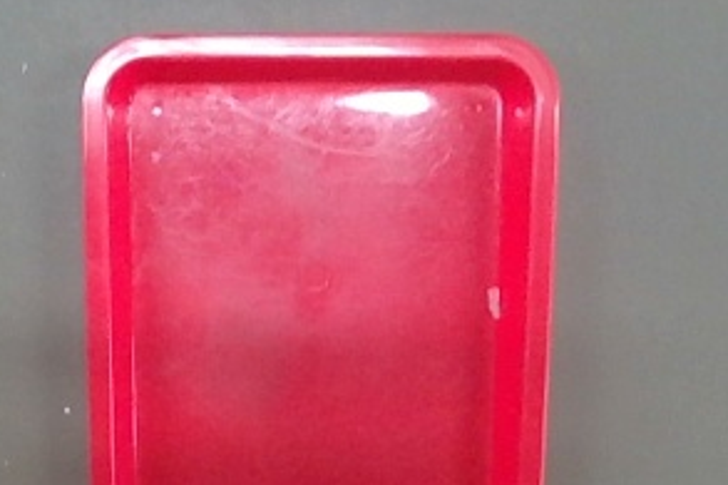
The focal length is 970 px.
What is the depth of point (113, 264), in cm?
54.5
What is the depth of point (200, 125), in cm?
55.8
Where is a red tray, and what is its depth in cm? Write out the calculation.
Pixel: (321, 322)
Edge pixels: (88, 322), (550, 322)
Span in the image = 550 - 88 = 462 px
Real span ≈ 26.3 cm
Depth = focal length * real span / span in the image = 970 * 26.3 / 462 = 55.2 cm
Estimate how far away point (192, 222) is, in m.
0.57
